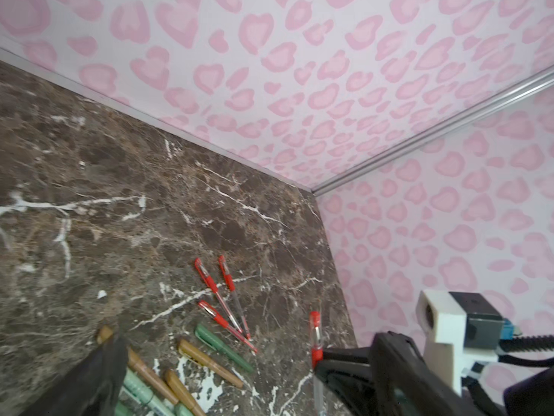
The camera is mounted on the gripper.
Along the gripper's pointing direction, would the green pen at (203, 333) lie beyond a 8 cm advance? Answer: Yes
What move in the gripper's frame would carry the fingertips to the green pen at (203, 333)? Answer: Left by 7.1 cm, then down by 26.1 cm, then forward by 20.3 cm
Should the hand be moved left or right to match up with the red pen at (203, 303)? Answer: Left
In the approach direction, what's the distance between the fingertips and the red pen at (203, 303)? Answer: 24.0 cm
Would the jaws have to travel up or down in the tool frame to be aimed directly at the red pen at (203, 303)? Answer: Down
